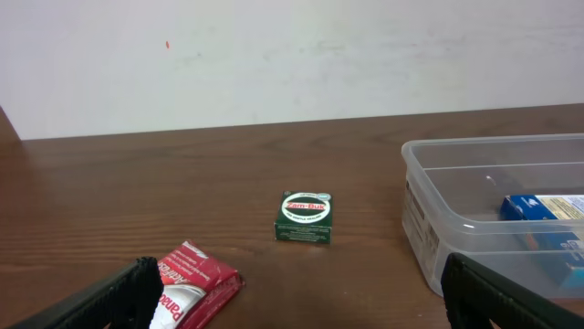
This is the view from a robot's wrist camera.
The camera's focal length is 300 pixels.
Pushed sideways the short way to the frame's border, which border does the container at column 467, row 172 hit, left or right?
right
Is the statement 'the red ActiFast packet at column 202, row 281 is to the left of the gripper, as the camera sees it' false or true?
true
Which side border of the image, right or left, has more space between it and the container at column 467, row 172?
left
